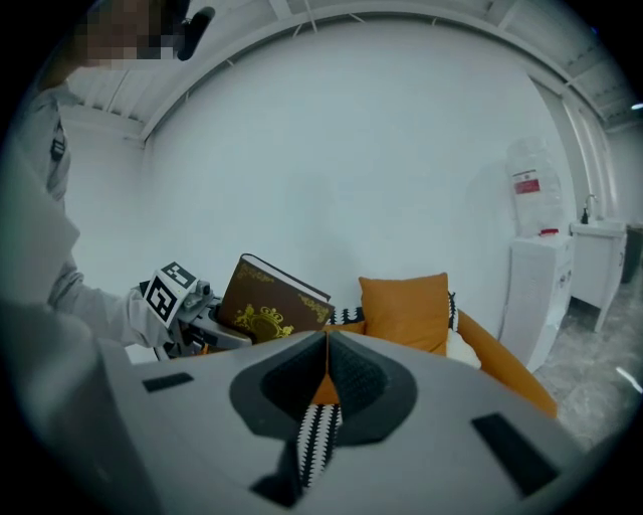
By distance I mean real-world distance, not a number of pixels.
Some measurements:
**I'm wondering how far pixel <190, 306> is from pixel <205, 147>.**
About 1206 mm apart.

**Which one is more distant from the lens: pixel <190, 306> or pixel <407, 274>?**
The farther one is pixel <407, 274>.

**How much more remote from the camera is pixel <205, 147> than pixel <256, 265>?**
Pixel <205, 147> sits 560 mm further back.

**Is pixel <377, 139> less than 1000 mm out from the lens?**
yes

